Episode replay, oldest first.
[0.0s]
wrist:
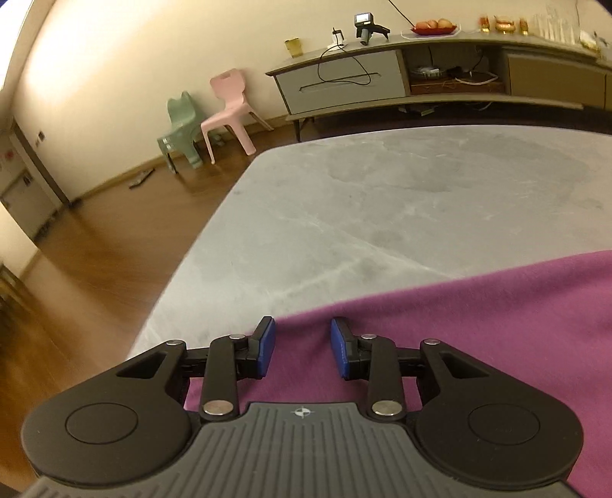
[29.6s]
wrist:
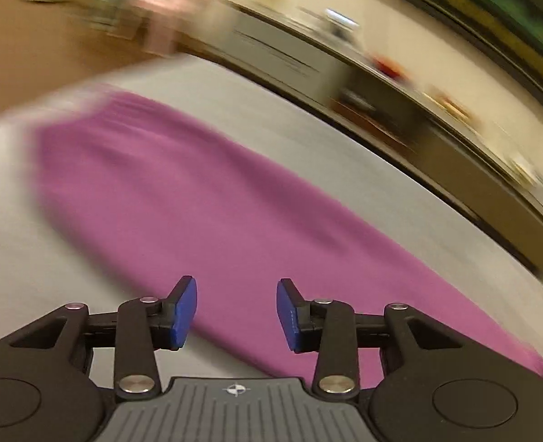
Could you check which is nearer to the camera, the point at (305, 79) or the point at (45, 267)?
Of the point at (305, 79) and the point at (45, 267), the camera is closer to the point at (45, 267).
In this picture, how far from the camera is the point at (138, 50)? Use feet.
In this image, the depth of the point at (138, 50) is roughly 4.5 feet.
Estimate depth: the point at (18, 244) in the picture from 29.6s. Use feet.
In camera coordinates, the point at (18, 244) in the picture from 29.6s has a depth of 0.6 feet.
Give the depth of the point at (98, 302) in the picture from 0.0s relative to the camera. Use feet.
The estimated depth of the point at (98, 302) in the picture from 0.0s from the camera is 3.9 feet.
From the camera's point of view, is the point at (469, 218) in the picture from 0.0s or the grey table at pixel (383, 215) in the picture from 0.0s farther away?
For the grey table at pixel (383, 215) in the picture from 0.0s versus the point at (469, 218) in the picture from 0.0s, the deeper object is the grey table at pixel (383, 215) in the picture from 0.0s.
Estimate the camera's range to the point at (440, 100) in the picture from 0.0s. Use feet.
From where the picture was taken, the point at (440, 100) in the picture from 0.0s is about 3.4 feet away.
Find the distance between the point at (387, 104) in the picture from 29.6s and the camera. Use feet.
The estimated depth of the point at (387, 104) in the picture from 29.6s from the camera is 4.8 feet.
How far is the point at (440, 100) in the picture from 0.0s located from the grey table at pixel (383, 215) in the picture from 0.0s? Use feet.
The distance from the point at (440, 100) in the picture from 0.0s to the grey table at pixel (383, 215) in the picture from 0.0s is 3.9 feet.
